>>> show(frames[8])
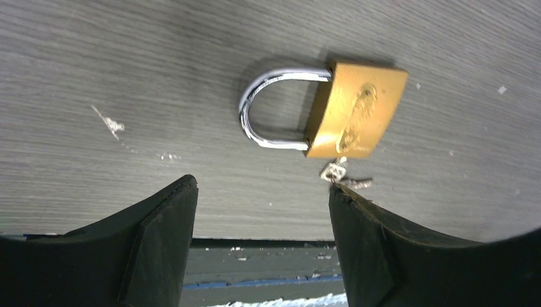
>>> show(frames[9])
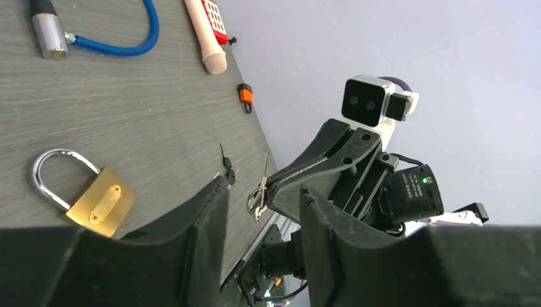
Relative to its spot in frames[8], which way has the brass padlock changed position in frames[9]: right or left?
left

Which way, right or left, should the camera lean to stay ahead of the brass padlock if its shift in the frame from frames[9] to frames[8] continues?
right

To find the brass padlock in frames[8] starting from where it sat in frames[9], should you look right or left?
right

